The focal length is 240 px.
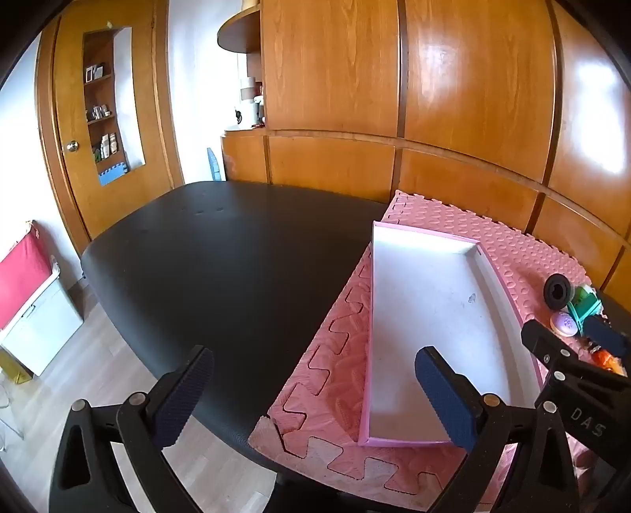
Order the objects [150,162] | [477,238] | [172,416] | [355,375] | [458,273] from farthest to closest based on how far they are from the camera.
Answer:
[150,162]
[477,238]
[458,273]
[355,375]
[172,416]

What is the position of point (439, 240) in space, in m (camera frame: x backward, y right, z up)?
(-0.340, 0.195, 0.055)

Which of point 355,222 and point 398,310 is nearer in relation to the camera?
point 398,310

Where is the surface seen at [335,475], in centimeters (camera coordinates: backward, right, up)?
(-13.3, 1.6, -14.6)

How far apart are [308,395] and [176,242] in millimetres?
423

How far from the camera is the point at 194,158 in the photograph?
148.1cm

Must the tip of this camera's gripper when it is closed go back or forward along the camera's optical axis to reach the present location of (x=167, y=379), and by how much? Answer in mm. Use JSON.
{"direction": "back", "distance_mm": 57}

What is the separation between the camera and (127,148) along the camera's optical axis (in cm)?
125.0

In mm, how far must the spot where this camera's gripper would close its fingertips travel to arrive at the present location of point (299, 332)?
125

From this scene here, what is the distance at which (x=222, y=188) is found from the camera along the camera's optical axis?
2.264 ft

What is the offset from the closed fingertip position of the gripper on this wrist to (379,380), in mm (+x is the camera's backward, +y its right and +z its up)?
(-63, 57, -57)

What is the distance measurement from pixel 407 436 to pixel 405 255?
9.72 inches

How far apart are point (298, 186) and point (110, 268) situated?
55.2 centimetres

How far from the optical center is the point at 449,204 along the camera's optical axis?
0.508 metres

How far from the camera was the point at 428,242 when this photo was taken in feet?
1.131

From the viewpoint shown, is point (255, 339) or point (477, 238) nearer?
point (255, 339)

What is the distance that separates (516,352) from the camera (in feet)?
0.639

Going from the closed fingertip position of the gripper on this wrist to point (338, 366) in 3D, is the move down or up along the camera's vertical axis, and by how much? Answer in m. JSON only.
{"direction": "down", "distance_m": 0.047}

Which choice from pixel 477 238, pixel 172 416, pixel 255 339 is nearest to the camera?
pixel 172 416

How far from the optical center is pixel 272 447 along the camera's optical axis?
0.491ft

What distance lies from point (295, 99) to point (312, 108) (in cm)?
5.7

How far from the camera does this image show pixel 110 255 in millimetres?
440

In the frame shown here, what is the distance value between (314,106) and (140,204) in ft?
5.118

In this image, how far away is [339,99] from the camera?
47.3cm

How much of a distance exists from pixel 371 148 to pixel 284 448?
0.598 metres

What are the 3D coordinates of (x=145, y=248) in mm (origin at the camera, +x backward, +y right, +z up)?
(-445, -375, 62)

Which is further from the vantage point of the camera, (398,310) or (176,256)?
(176,256)
